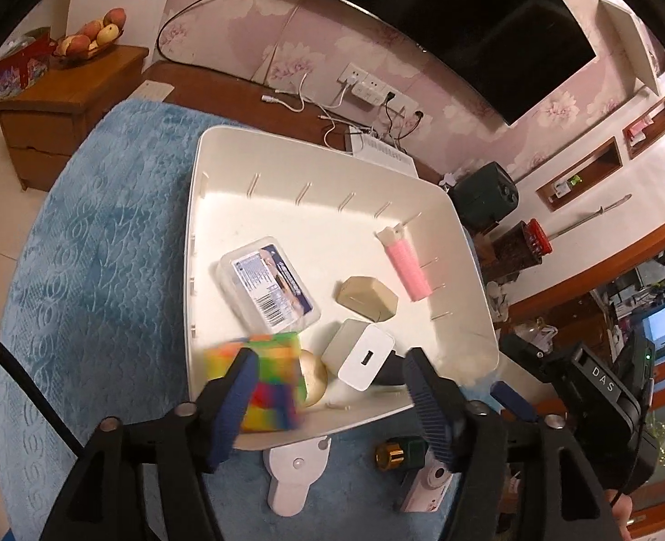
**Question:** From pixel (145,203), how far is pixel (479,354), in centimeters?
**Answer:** ~39.6 centimeters

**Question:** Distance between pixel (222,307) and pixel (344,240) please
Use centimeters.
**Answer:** ~15.8 centimeters

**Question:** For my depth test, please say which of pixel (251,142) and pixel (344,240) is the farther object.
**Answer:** Pixel (344,240)

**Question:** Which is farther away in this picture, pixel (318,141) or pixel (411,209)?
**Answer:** Pixel (318,141)

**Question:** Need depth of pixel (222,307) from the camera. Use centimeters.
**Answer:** ~21.5 centimeters

